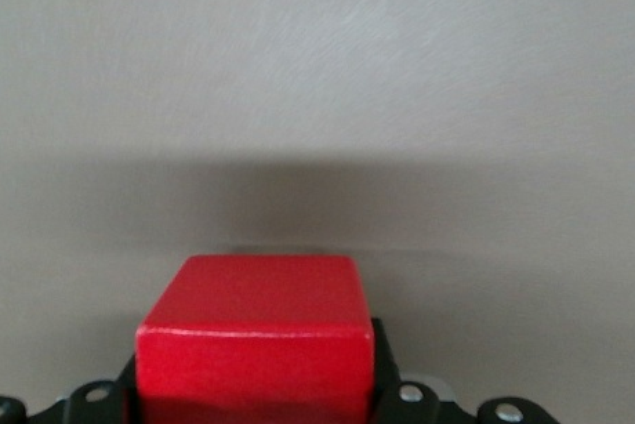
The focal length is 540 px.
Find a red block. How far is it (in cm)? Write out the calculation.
Location: (256, 344)
Opposite edges: (137, 362), (372, 362)
Span in pixels = 372 − 137 = 235 px
Real span ≈ 5.0 cm
Depth = focal length × real span / span in pixels = 540 × 5.0 / 235 = 11.5 cm
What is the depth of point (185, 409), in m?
0.113
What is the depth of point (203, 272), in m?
0.144
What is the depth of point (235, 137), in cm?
18.4
